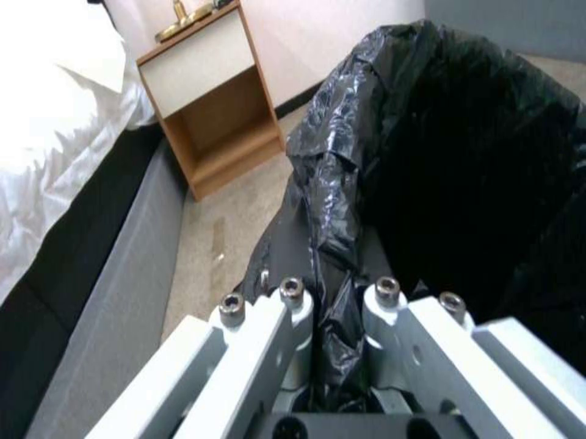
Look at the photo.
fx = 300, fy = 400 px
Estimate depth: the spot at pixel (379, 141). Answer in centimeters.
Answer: 14.0 cm
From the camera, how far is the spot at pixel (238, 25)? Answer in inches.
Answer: 39.7 in
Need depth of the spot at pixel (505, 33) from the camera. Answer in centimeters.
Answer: 97.0 cm
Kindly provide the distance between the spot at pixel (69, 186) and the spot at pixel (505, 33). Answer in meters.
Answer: 1.273 m
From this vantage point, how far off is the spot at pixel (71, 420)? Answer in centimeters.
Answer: 43.9 cm
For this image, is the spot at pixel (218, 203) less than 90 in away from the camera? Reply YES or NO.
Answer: YES
